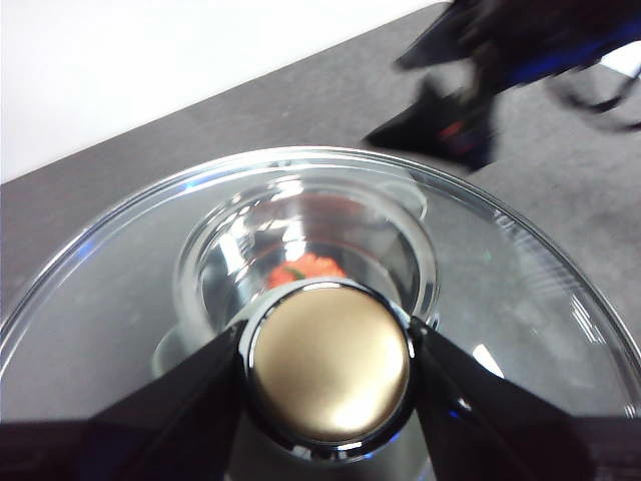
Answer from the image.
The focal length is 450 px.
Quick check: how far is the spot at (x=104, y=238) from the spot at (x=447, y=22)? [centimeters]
27.4 cm
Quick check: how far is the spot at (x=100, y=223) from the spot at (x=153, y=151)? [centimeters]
63.8 cm
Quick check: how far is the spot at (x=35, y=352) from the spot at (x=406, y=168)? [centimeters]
16.9 cm
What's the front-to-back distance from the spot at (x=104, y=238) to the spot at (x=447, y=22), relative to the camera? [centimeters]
14.8 cm
